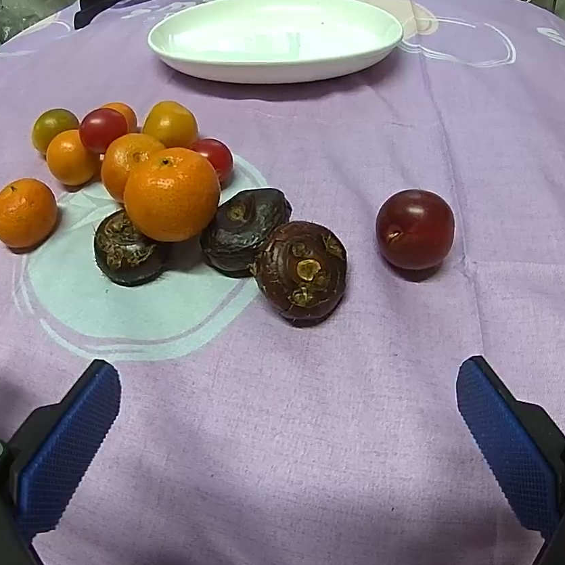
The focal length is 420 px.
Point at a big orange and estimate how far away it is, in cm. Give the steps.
Position in the image: (173, 193)
Endpoints: (138, 229), (206, 160)
Size in pixels = √((206 - 138)² + (229 - 160)²) = 97 px
True size ≈ 4.4 cm
Depth = focal length · true size / size in pixels = 420 · 4.4 / 97 = 19.1 cm
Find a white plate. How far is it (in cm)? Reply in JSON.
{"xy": [260, 37], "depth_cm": 41.7}
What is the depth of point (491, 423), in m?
0.087
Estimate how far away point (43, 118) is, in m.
0.266
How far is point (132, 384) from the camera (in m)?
0.161
